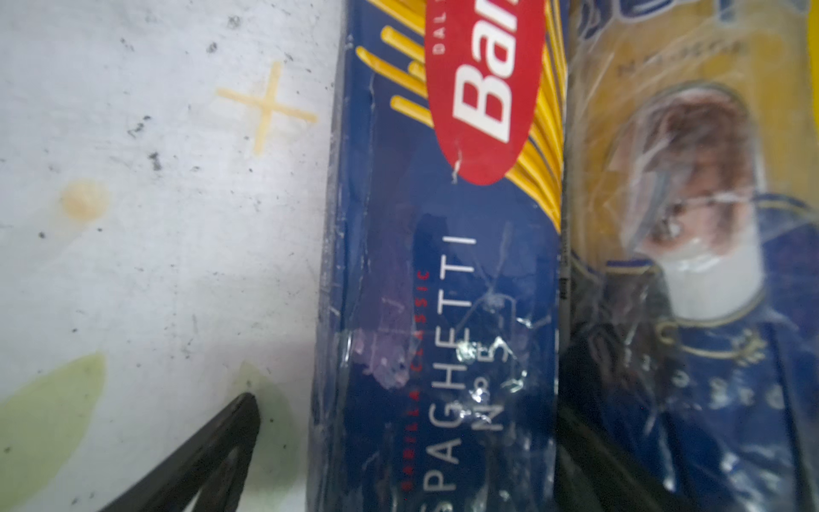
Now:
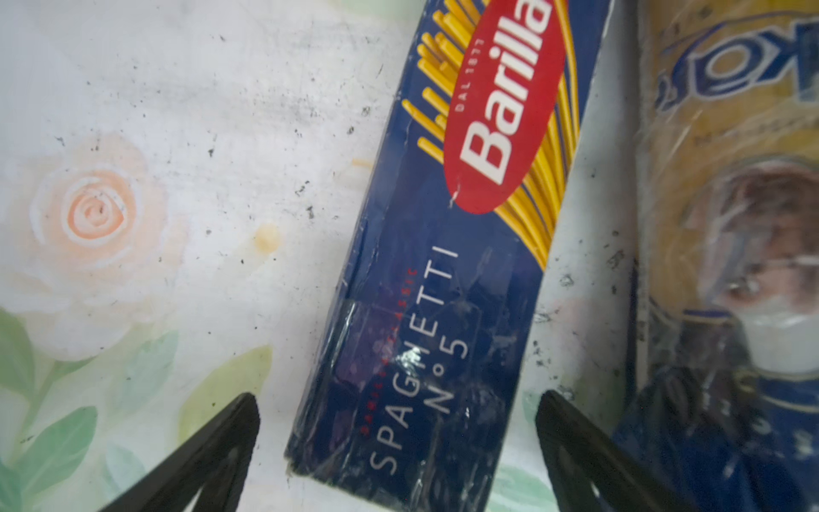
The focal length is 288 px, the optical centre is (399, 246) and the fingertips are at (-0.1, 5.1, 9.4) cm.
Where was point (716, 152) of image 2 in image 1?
[640, 82]
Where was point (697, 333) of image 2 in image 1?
[619, 285]
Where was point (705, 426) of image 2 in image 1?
[626, 384]
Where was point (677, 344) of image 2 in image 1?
[600, 299]
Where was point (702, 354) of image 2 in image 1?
[625, 308]
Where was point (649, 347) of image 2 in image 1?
[571, 305]
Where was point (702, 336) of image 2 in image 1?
[624, 288]
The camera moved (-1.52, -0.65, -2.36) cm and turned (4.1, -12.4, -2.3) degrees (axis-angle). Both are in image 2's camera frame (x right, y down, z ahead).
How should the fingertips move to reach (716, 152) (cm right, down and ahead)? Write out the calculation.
In image 1: (640, 82)
Lens distortion: small
Without the rotation = (640, 82) rotated by (-4.1, 12.4, 2.3) degrees = (765, 85)
Disparity in y = 85 - 152 = -67 px
Pixels from centre = 85 - 246 = -161 px
Depth = (focal length · move down - pixels from centre · move ahead) / disparity = (288 · (-0.65) - (-161) · (-2.36)) / (-67) = (-187.2 - 379.96) / (-67) = -567.16 / (-67) = 8.5 cm
Right of the camera ≈ 9.4 cm
Down from the camera ≈ -2.6 cm
From the fingertips = (right, down, depth) - fingertips = (9.4, -2.6, 8.5) - (-0.1, 5.1, 9.4) = (9.5, -7.7, -0.9) cm
Between the fingers? no
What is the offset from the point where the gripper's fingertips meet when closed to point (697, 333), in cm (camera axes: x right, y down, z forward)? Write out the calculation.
In image 1: (619, 285)
Lens distortion: small
Without the rotation = (619, 285) rotated by (-4.1, 12.4, 2.3) degrees = (742, 330)
Disparity in x = 742 - 697 = 45 px
Pixels from centre = 742 - 399 = 343 px
Depth = (focal length · move right - pixels from centre · move ahead) / disparity = (288 · (-1.52) - 343 · (-2.36)) / 45 = (-437.76 - (-809.48)) / 45 = 371.72 / 45 = 8.3 cm
Right of the camera ≈ 8.7 cm
Down from the camera ≈ 2.3 cm
From the fingertips = (right, down, depth) - fingertips = (8.7, 2.3, 8.3) - (-0.1, 5.1, 9.4) = (8.8, -2.8, -1.1) cm
Between the fingers? no
